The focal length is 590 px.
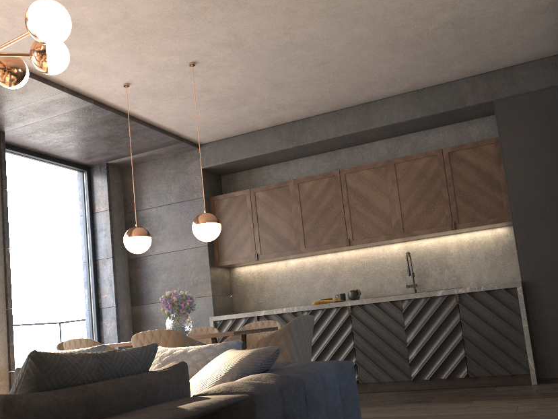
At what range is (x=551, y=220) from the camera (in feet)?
18.3

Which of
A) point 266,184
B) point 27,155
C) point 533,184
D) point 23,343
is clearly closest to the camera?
point 533,184

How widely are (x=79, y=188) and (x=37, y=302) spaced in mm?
1594

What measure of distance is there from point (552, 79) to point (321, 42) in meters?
2.39

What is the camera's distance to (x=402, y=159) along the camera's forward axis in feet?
21.0

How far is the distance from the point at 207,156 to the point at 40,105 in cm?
221

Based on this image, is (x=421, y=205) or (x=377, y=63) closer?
(x=377, y=63)

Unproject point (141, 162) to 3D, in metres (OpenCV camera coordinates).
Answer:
(-1.77, -0.60, 7.65)

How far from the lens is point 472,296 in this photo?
5.70m

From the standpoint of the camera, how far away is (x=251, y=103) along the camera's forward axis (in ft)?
20.3

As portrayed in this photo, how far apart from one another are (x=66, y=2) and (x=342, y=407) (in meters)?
3.18

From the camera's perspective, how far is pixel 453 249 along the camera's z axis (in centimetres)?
640

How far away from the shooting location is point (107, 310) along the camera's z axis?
7.19 meters

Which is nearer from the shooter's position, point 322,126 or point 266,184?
point 322,126

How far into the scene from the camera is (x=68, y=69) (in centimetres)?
501

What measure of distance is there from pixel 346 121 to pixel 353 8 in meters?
2.12

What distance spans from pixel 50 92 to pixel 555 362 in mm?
5168

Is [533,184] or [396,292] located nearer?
[533,184]

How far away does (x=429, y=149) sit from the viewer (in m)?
6.66

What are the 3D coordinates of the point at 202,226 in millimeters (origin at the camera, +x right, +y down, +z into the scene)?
(-610, 139, 4764)

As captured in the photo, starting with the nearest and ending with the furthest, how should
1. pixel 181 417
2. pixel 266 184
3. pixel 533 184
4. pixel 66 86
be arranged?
1. pixel 181 417
2. pixel 66 86
3. pixel 533 184
4. pixel 266 184

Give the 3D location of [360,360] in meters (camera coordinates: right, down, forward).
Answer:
(0.84, 1.57, 6.09)

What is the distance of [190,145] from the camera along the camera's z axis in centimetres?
717
